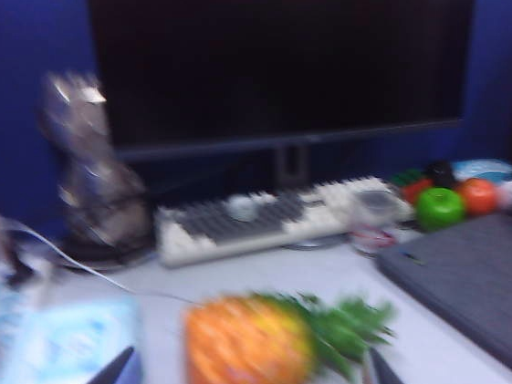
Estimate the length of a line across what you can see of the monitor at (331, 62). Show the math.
Actual size ~ 60.7 cm
Edge pixels: (98, 62), (464, 62)
Apparent size = 464 - 98 = 366 px
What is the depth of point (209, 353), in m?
0.351
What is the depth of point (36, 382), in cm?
36.2
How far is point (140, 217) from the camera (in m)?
0.684
